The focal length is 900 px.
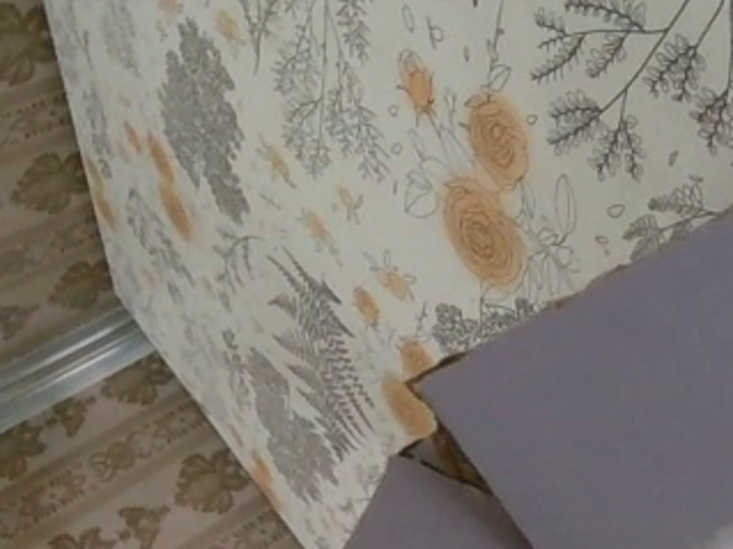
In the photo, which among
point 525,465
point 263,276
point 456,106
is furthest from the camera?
point 263,276

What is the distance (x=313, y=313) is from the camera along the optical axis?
0.477 meters

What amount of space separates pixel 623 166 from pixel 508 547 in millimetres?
169

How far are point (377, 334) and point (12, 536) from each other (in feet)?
1.810

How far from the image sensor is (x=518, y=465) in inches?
3.53

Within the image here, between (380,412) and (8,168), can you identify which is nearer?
(380,412)

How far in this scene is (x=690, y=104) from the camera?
0.689 ft

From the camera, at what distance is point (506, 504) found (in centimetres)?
8.7

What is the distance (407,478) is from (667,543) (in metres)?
0.028

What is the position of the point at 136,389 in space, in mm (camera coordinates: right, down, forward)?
(-228, 116, 914)

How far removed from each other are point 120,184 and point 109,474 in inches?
12.69

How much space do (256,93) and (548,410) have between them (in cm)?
33.5

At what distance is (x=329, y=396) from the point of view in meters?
0.518

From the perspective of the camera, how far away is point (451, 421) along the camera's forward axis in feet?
0.303

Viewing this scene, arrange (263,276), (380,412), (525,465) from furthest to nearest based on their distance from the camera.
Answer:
(263,276)
(380,412)
(525,465)

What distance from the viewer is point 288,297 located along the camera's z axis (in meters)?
0.496

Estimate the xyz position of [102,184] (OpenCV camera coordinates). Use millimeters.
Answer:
(-203, -68, 718)

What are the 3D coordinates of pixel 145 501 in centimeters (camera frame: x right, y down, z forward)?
(-20.5, 21.3, 84.6)

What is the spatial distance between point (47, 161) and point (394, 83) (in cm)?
49.9

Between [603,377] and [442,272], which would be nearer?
[603,377]

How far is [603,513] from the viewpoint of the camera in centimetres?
8.7

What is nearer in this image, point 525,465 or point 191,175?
point 525,465

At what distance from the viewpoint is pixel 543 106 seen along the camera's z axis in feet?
0.833
